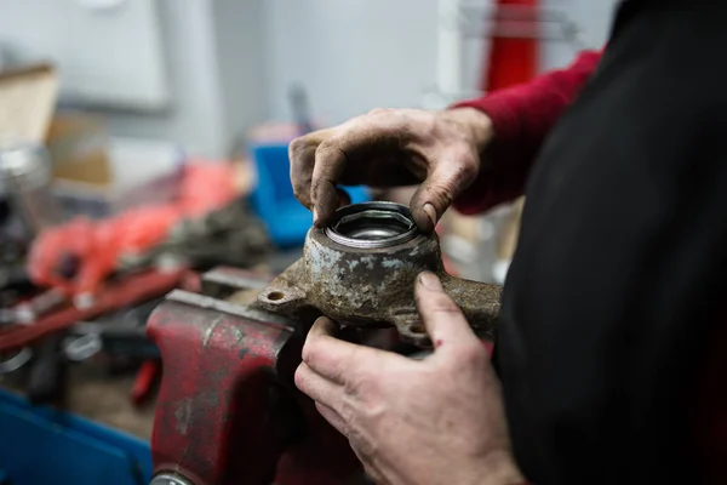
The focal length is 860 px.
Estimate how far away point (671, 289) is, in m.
0.54
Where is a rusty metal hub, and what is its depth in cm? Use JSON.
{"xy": [375, 275], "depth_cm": 71.2}
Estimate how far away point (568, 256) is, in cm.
56.9
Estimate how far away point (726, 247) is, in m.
0.54
